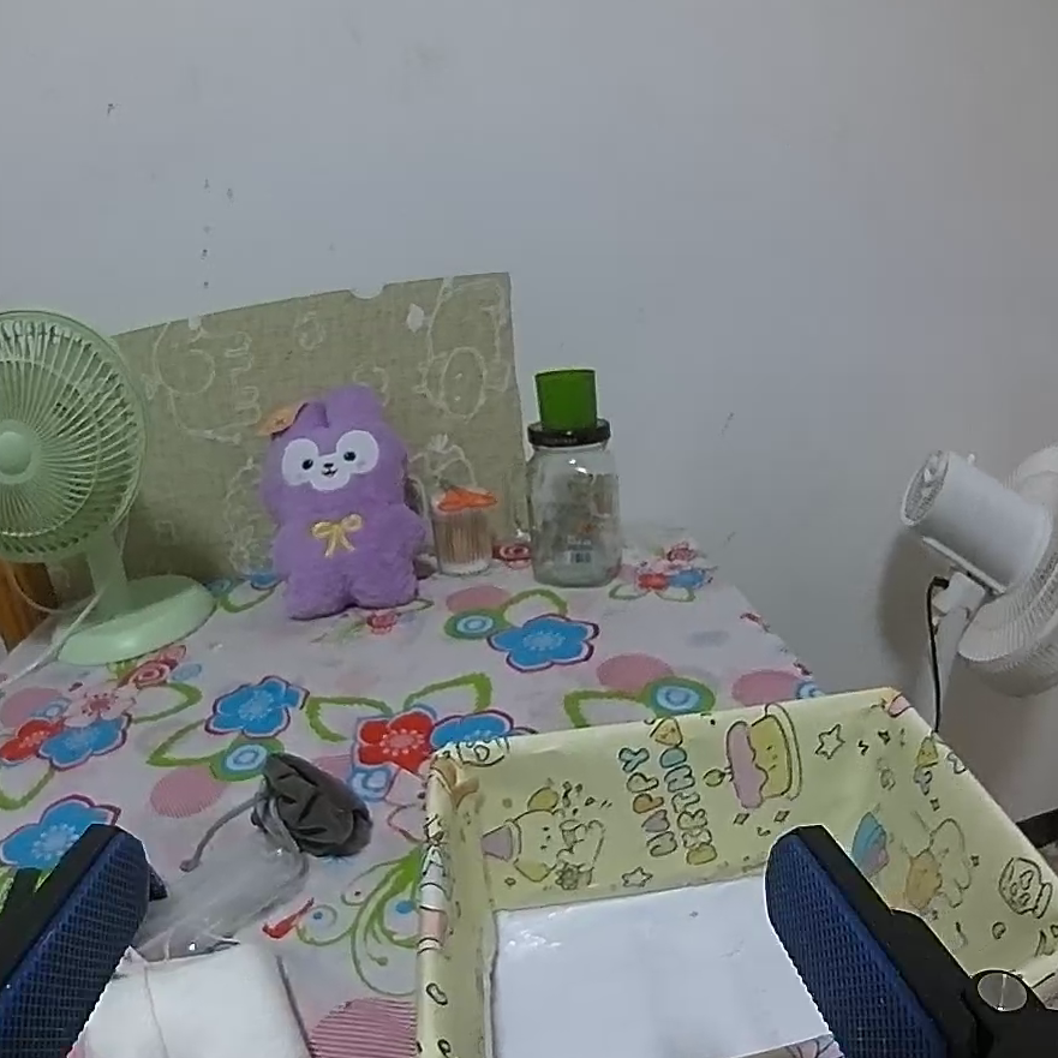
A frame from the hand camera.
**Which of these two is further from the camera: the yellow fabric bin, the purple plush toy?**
The purple plush toy

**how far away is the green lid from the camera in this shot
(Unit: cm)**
Approx. 59.7 cm

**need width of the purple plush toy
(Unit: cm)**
Approx. 12.5 cm

